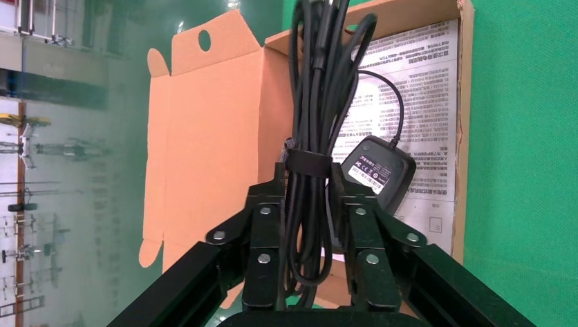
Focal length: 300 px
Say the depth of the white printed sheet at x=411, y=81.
About 239 millimeters from the camera.
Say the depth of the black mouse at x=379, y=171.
About 230 millimeters from the camera.
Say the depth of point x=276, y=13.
About 336 millimeters from the camera.
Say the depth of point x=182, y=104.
About 397 millimeters from the camera.
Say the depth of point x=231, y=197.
About 326 millimeters from the camera.
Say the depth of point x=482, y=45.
About 209 millimeters from the camera.
